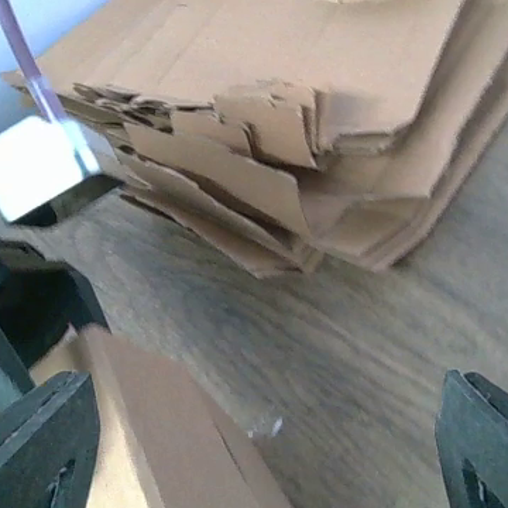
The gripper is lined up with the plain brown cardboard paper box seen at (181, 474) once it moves 2.8 cm left and 9.0 cm down.
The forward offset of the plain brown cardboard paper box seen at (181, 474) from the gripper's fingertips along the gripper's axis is 5.8 cm.
